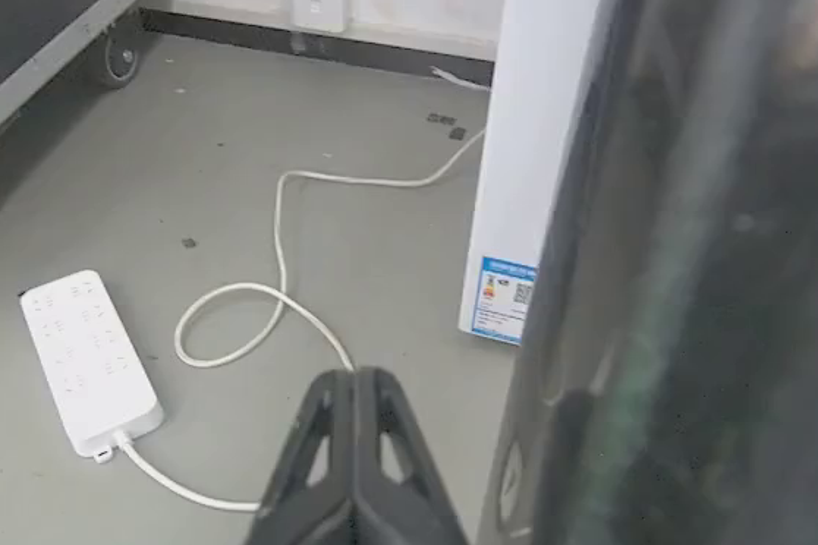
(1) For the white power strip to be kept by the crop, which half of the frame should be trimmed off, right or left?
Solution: right
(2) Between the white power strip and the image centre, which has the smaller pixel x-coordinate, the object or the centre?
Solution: the object
